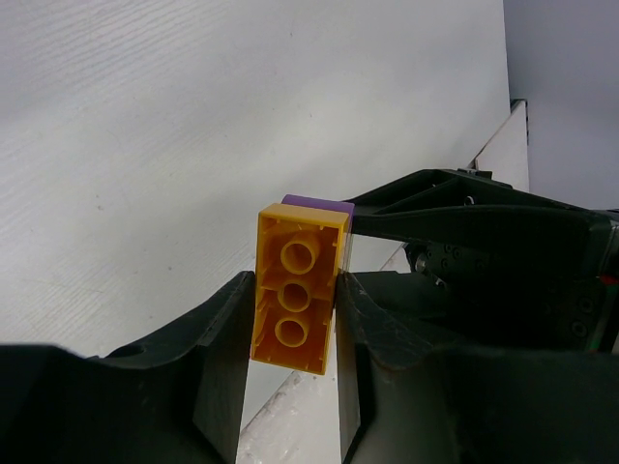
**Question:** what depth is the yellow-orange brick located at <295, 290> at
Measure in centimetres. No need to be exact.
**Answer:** roughly 15 cm

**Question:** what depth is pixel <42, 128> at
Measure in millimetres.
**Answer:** roughly 215 mm

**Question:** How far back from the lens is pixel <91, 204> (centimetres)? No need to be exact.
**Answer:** roughly 24 cm

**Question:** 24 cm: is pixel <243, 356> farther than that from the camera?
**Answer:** no

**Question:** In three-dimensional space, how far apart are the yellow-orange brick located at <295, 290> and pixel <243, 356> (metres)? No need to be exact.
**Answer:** roughly 0.03 m

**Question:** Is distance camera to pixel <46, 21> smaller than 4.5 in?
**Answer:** no

